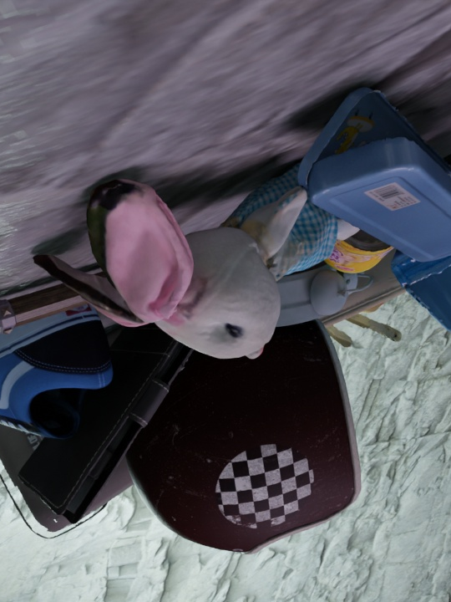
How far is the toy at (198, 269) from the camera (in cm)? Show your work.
Edges: (94, 190), (274, 333)
Actual span ≈ 13.8 cm
Span in the image = √((274 − 94)² + (333 − 190)²) = 230 px
Focal length ≈ 770 px
Depth = focal length × actual span ÷ span in the image = 770 × 13.8 ÷ 230 = 46.2 cm
